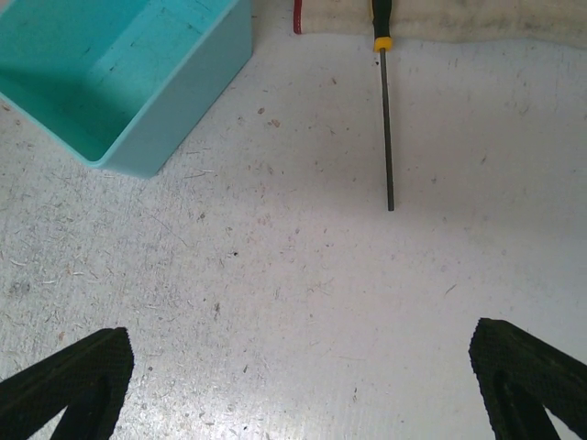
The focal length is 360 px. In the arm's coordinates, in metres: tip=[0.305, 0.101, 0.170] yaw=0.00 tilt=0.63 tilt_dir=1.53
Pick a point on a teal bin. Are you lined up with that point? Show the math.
Teal bin: pixel (119, 77)
Going straight down, the gripper lands at: (290, 300)
Error right in the image ~ -0.131 m
Error up in the image ~ 0.167 m
Image right, in the arm's axes = (cos(yaw), sin(yaw)) = (cos(0.00), sin(0.00)) = (1.000, 0.000)
Image up, in the arm's axes = (-sin(yaw), cos(yaw)) = (0.000, 1.000)
Move = error right * image right + error up * image up = -0.131 * (1.000, 0.000) + 0.167 * (0.000, 1.000) = (-0.131, 0.167) m
Target = tip + move = (0.305, 0.101) + (-0.131, 0.167) = (0.174, 0.268) m
Length of the move = sqrt((-0.131)**2 + 0.167**2) = 0.212 m
Lined up (within 0.02 m)? 0.212 >= 0.02, so no
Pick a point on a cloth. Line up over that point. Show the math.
Cloth: pixel (435, 20)
Going straight down, the gripper lands at: (290, 300)
Error right in the image ~ 0.105 m
Error up in the image ~ 0.200 m
Image right, in the arm's axes = (cos(yaw), sin(yaw)) = (cos(0.00), sin(0.00)) = (1.000, 0.000)
Image up, in the arm's axes = (-sin(yaw), cos(yaw)) = (0.000, 1.000)
Move = error right * image right + error up * image up = 0.105 * (1.000, 0.000) + 0.200 * (0.000, 1.000) = (0.105, 0.200) m
Target = tip + move = (0.305, 0.101) + (0.105, 0.200) = (0.410, 0.301) m
Length of the move = sqrt(0.105**2 + 0.200**2) = 0.226 m
Lined up before the move (within 0.02 m)? 0.226 >= 0.02, so no
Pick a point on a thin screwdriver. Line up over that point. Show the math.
Thin screwdriver: pixel (380, 16)
Going straight down, the gripper lands at: (290, 300)
Error right in the image ~ 0.063 m
Error up in the image ~ 0.197 m
Image right, in the arm's axes = (cos(yaw), sin(yaw)) = (cos(0.00), sin(0.00)) = (1.000, 0.000)
Image up, in the arm's axes = (-sin(yaw), cos(yaw)) = (0.000, 1.000)
Move = error right * image right + error up * image up = 0.063 * (1.000, 0.000) + 0.197 * (0.000, 1.000) = (0.063, 0.197) m
Target = tip + move = (0.305, 0.101) + (0.063, 0.197) = (0.368, 0.298) m
Length of the move = sqrt(0.063**2 + 0.197**2) = 0.207 m
Lined up before the move (within 0.02 m)? 0.207 >= 0.02, so no
